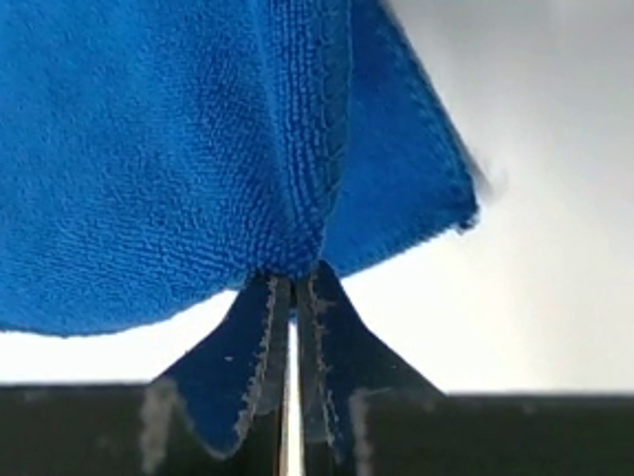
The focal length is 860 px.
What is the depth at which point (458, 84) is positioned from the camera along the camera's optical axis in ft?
0.686

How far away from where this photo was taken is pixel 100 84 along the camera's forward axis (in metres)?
0.244

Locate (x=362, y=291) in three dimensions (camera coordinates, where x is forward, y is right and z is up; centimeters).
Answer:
(27.1, 1.4, -1.5)

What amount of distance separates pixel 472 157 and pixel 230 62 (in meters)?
0.064

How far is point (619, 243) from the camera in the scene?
0.209 metres

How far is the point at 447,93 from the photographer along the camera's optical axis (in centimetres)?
21.2

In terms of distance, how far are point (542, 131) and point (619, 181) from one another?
0.020m

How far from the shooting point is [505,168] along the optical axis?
216 mm

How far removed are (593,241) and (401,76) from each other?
0.060 meters

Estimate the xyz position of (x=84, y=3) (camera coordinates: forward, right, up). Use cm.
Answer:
(24.1, -6.5, 6.6)

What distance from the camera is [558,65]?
7.55 inches

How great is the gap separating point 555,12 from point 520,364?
0.105 m

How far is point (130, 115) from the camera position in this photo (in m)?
0.236

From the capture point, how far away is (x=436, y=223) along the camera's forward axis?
233 mm

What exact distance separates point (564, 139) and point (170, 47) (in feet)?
0.331

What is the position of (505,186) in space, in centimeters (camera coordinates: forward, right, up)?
(21.9, 4.7, 1.4)

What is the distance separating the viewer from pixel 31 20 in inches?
10.05
